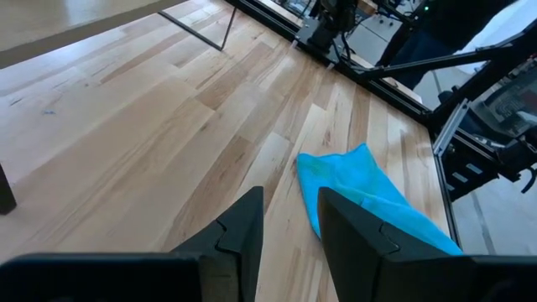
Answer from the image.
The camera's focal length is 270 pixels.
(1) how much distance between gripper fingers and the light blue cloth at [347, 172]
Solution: 349 millimeters
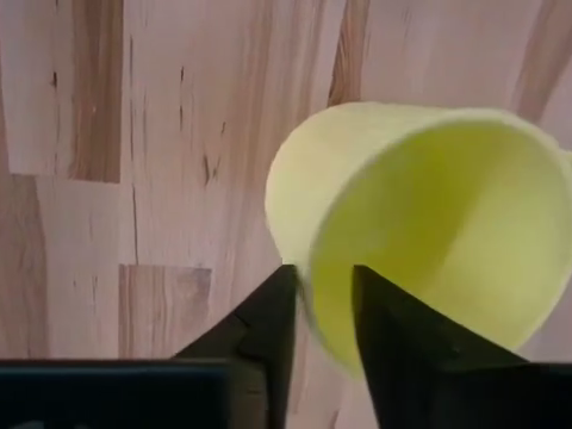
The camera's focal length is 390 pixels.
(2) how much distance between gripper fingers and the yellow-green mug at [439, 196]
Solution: 78 millimeters
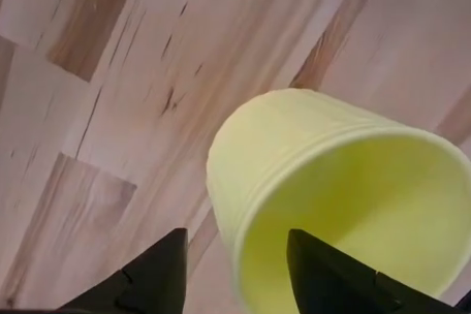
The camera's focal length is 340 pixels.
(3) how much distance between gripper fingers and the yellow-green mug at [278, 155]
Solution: 32 millimeters
